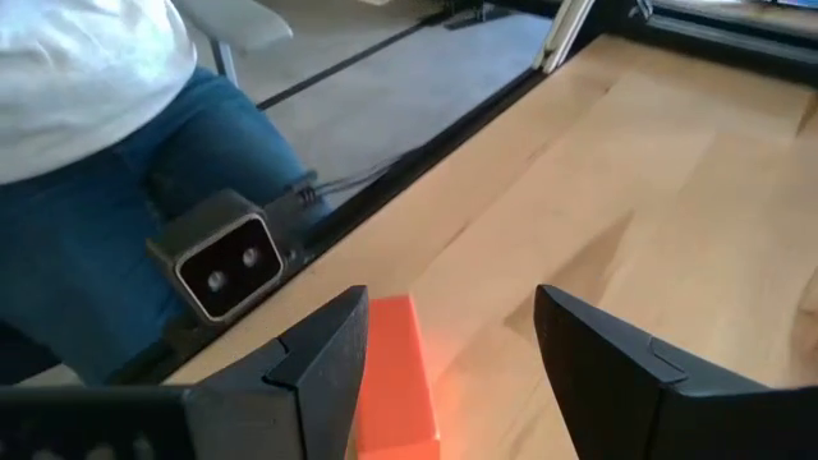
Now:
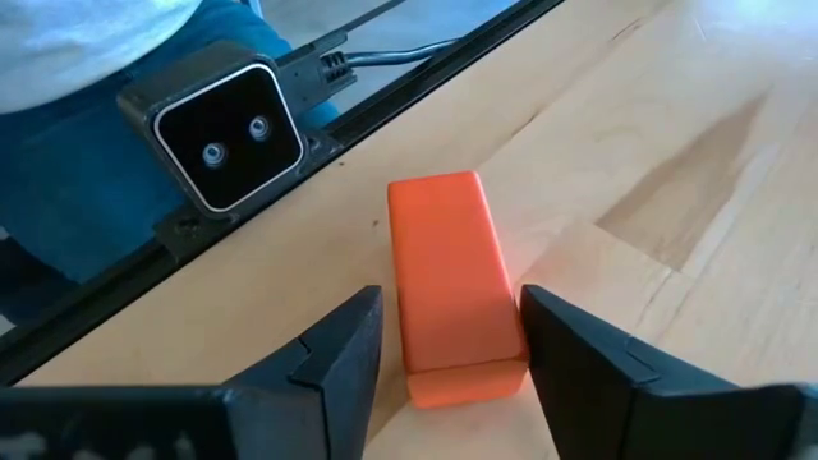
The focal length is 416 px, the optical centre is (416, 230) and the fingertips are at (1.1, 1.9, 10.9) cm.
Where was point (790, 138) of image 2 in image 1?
[647, 247]
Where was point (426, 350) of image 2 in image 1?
[373, 437]
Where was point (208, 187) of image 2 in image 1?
[210, 303]
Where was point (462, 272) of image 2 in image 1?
[397, 380]
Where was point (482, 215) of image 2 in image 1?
[414, 334]
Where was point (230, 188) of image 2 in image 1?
[226, 301]
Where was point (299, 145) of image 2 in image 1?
[280, 263]
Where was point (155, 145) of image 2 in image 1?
[175, 282]
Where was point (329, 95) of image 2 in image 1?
[302, 218]
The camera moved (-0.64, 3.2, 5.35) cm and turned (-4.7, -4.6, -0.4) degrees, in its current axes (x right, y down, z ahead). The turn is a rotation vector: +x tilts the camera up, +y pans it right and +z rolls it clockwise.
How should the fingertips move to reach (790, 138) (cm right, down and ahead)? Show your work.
Same point in image 1: (647, 247)
Lens distortion: small
With the camera's turn undone = (647, 247) rotated by (4.7, 4.6, 0.4) degrees = (693, 215)
Shift in x = 693 - 790 = -97 px
Pixels from centre = 693 - 416 = 277 px
Depth = (focal length · move right - pixels from centre · move ahead) / shift = (416 · (-0.64) - 277 · 5.35) / (-97) = (-266.24 - 1481.95) / (-97) = -1748.19 / (-97) = 18.0 cm
Right of the camera ≈ 16.4 cm
Down from the camera ≈ -4.0 cm
From the fingertips = (right, down, depth) - fingertips = (16.4, -4.0, 18.0) - (1.1, 1.9, 10.9) = (15.3, -5.9, 7.1) cm
Would the fingertips close on that exact spot? no
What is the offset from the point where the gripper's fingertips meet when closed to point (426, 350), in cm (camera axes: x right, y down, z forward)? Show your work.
Same point in image 1: (373, 437)
Lens distortion: small
With the camera's turn undone = (373, 437) rotated by (4.7, 4.6, 0.4) degrees = (406, 395)
Shift in y = 395 - 350 = 45 px
Pixels from centre = 395 - 230 = 165 px
Depth = (focal length · move down - pixels from centre · move ahead) / shift = (416 · 3.2 - 165 · 5.35) / 45 = (1331.2 - 882.75) / 45 = 448.45 / 45 = 10.0 cm
Right of the camera = (x - centre x) · depth / focal length = (426 - 416) · 10.0 / 416 = 0.2 cm
Down from the camera = (y - centre y) · depth / focal length = (350 - 230) · 10.0 / 416 = 2.9 cm
From the fingertips = (right, down, depth) - fingertips = (0.2, 2.9, 10.0) - (1.1, 1.9, 10.9) = (-0.9, 1.0, -0.9) cm
Would the fingertips close on that exact spot? yes
